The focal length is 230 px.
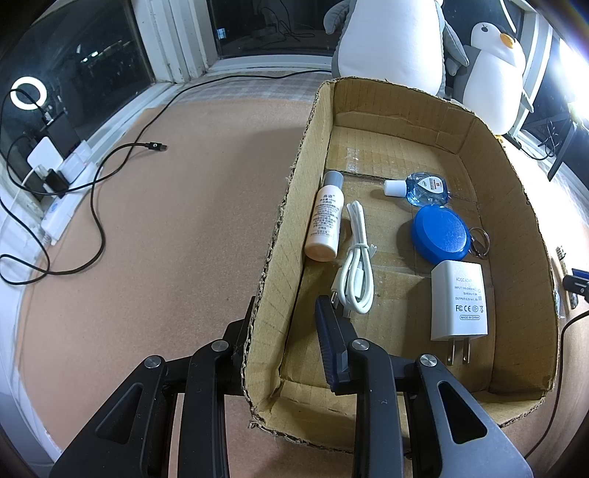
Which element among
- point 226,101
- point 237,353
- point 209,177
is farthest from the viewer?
point 226,101

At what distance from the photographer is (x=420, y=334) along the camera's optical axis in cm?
11.5

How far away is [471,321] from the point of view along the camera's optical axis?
9.1 cm

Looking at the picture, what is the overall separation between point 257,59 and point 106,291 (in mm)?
493

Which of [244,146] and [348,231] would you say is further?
[244,146]

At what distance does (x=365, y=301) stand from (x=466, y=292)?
0.213 feet

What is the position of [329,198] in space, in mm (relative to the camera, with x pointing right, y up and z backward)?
(27, 30, -147)

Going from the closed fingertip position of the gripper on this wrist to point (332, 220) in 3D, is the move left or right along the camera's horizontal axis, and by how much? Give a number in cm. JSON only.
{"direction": "right", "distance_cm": 2.7}

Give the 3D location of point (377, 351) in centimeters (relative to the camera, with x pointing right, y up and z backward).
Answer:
(3.3, -4.0, -7.2)

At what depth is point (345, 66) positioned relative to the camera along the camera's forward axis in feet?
0.80

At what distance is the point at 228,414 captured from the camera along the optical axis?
0.341 ft

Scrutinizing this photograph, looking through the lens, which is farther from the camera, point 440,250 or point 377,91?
point 377,91

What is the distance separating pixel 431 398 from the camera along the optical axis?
1.84 inches

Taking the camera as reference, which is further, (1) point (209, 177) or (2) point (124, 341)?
(1) point (209, 177)

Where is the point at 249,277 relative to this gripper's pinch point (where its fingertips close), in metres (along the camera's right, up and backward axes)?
(-0.026, 0.013, -0.018)

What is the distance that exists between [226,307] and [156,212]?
11.9 centimetres

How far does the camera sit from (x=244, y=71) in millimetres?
363

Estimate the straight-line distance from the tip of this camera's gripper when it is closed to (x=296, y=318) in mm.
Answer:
11

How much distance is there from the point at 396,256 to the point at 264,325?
4.16 inches

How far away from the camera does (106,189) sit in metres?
0.21

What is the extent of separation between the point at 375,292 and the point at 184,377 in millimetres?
114

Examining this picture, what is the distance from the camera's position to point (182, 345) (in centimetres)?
12.7

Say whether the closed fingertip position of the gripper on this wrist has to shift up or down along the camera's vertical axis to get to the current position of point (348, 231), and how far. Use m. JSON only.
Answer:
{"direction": "up", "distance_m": 0.043}

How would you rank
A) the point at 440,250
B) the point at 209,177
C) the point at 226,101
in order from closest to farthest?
the point at 440,250, the point at 209,177, the point at 226,101

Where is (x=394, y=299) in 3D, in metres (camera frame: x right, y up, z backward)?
(0.067, -0.035, -0.128)

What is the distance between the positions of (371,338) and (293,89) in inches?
13.83

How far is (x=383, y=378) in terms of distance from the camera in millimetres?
59
